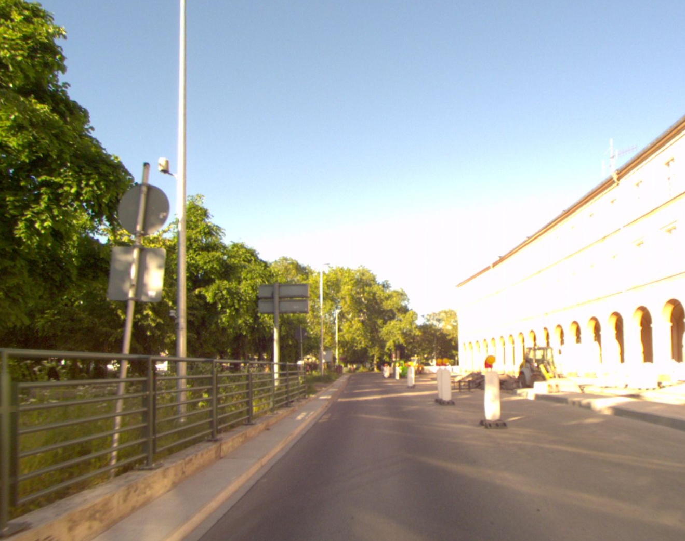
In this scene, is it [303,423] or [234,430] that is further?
[303,423]

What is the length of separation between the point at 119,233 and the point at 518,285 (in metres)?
49.6

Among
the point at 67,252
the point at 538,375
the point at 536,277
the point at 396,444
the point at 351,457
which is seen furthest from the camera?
the point at 536,277

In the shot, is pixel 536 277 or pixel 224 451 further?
pixel 536 277

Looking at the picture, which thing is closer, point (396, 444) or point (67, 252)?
point (396, 444)

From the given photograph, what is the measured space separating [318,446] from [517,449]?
368 cm

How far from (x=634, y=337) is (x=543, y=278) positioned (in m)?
15.7

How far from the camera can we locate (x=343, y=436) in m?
9.74

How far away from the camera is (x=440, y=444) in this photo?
27.3ft

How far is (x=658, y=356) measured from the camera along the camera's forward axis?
83.4 feet

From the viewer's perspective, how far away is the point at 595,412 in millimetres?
11476

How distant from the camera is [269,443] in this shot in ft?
28.0

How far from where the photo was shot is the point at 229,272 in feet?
88.8

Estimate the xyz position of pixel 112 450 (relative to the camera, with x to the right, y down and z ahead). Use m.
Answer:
(-2.16, 1.71, 4.44)

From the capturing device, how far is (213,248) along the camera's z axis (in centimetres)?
2724

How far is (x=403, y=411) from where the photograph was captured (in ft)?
45.5

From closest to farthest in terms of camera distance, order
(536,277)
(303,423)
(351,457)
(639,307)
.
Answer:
(351,457)
(303,423)
(639,307)
(536,277)

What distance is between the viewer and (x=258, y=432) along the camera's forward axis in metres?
8.84

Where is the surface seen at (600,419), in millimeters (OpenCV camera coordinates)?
(6306, 3595, 10605)

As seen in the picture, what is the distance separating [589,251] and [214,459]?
3536 centimetres

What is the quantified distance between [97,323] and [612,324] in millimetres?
30857

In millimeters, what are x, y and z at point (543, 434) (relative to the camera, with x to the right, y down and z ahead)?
(4030, 3261, 8730)

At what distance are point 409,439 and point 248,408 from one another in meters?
3.92
